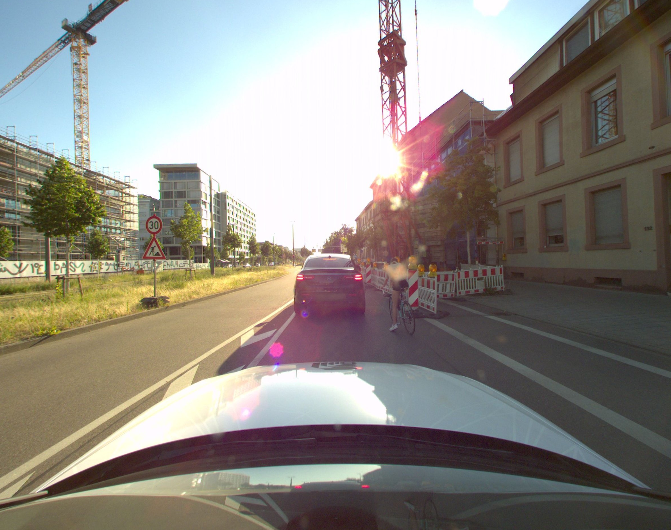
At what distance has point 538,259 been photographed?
13139 millimetres

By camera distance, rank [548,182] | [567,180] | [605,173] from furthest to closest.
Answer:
1. [548,182]
2. [567,180]
3. [605,173]

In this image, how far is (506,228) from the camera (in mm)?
15215

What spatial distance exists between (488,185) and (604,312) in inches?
228

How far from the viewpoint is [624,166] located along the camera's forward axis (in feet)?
30.3

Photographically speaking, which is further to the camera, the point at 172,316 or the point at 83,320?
the point at 172,316

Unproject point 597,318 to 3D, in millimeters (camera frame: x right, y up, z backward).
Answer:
(6097, -1221, -6577)

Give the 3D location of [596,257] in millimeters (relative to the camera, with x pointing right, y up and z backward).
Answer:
(9650, 270, -10389)

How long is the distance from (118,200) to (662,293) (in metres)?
77.2

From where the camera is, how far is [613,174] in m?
9.66

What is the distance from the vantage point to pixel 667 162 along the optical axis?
8.15m

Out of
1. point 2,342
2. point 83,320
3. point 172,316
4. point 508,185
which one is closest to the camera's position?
point 2,342

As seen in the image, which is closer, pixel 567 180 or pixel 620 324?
pixel 620 324

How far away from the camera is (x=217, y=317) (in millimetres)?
7452

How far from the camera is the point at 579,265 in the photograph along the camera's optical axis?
1110cm

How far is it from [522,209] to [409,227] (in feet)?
18.2

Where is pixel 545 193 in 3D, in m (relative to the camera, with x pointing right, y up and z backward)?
(9.44, 3.20, -12.53)

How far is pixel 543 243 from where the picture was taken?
12.8m

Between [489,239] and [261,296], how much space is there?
13.8 m

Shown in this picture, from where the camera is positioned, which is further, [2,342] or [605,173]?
[605,173]

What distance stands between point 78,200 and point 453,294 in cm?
1480

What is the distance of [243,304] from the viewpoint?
9.48 meters

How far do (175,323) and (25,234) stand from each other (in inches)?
2216
